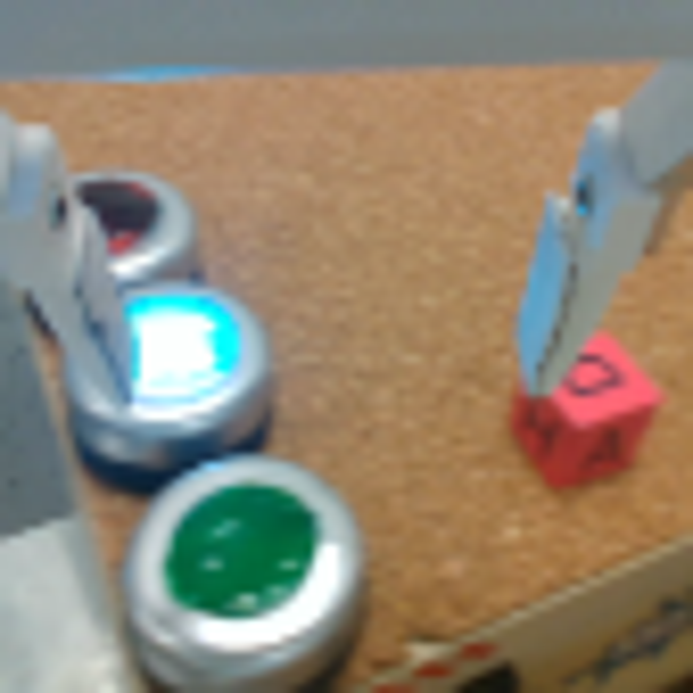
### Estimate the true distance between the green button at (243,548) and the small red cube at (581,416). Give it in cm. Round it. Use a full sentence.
As the crow flies, the green button at (243,548) to the small red cube at (581,416) is 12 centimeters.

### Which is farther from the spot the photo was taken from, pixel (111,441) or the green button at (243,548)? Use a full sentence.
In terms of distance to the camera, between pixel (111,441) and the green button at (243,548) the larger belongs to pixel (111,441).

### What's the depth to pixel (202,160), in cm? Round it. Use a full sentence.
In camera coordinates, pixel (202,160) has a depth of 42 centimeters.

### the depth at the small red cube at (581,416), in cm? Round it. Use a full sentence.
The estimated depth of the small red cube at (581,416) from the camera is 28 centimeters.

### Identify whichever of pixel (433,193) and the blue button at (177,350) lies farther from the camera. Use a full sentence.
Out of pixel (433,193) and the blue button at (177,350), the one further from the camera is pixel (433,193).

